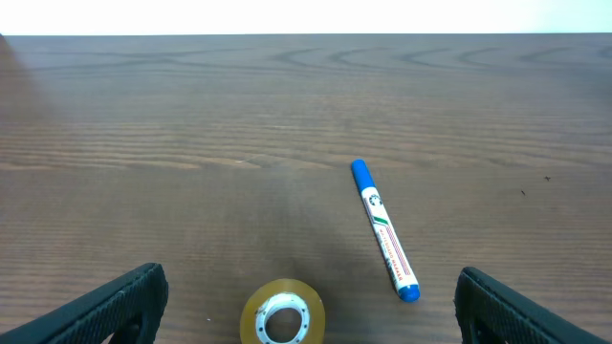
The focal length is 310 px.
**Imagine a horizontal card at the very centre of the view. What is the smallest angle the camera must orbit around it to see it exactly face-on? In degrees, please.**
44

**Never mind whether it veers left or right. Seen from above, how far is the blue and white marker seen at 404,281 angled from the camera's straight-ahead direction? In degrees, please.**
9

